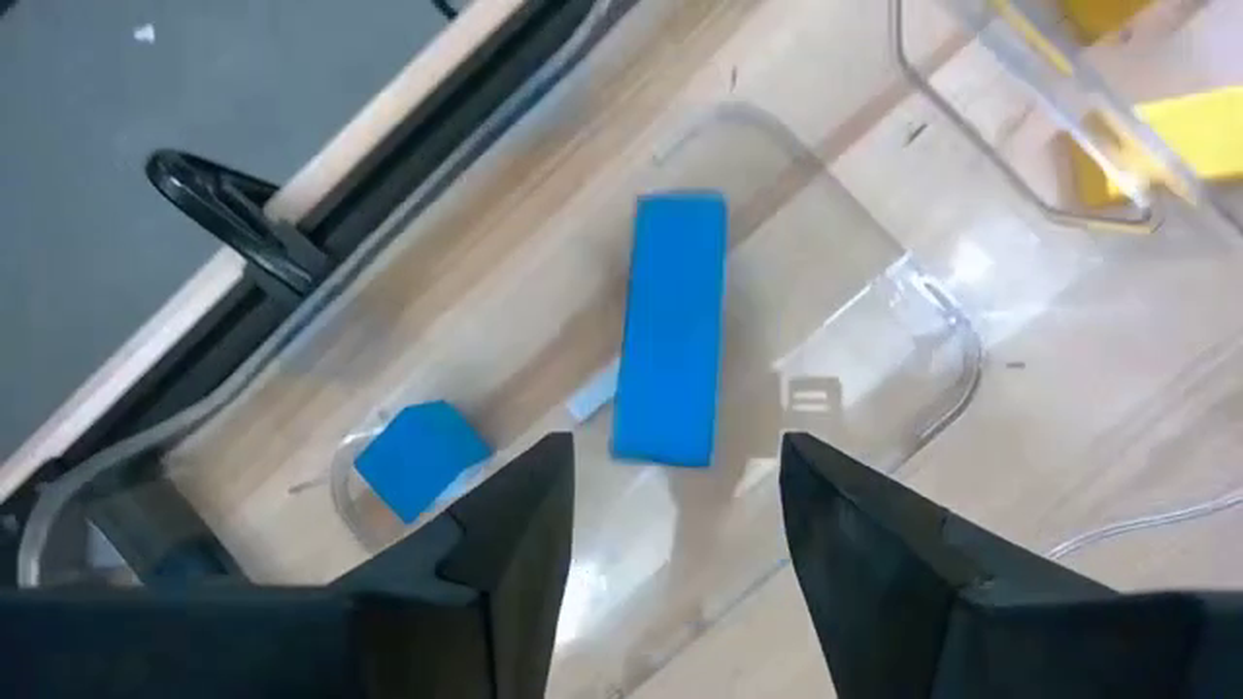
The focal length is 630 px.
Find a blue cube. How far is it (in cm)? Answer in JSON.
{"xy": [420, 461], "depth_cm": 21.7}
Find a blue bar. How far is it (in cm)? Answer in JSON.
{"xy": [669, 325], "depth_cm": 20.9}
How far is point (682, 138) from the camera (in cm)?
23.7
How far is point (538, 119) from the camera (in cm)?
24.4
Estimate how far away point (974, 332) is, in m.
0.226
